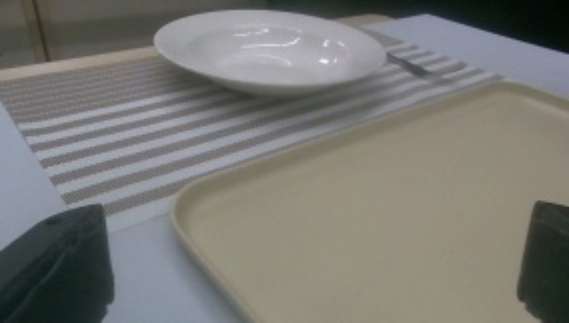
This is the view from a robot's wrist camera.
Operator: How far is the point at column 501, row 53 from where the picture was taken? Round it.
Robot: About 22 inches
Operator: Given the point at column 457, row 227 and the point at column 507, row 65, return the one closer to the camera.
Robot: The point at column 457, row 227
Operator: which is deeper the point at column 317, row 13 or the point at column 379, row 157
Robot: The point at column 317, row 13
Operator: Compute the depth of the point at column 453, row 71 in camera coordinates. Round it.
Robot: About 19 inches
Operator: What is the depth value of the point at column 55, row 117? Round it.
Robot: About 13 inches
